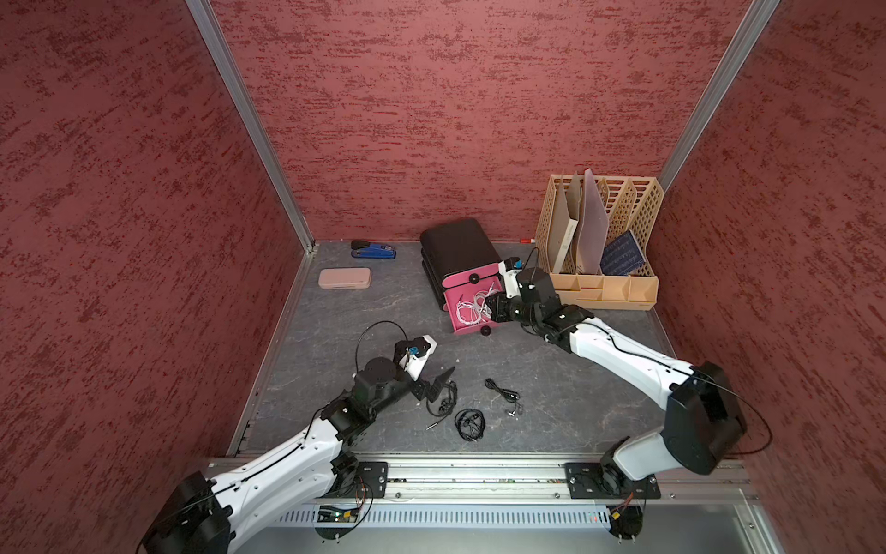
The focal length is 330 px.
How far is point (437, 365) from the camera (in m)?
0.932
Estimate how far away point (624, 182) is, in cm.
105.8
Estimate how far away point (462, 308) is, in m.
0.966
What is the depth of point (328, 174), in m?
1.051
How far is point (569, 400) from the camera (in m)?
0.873
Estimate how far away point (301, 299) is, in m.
1.094
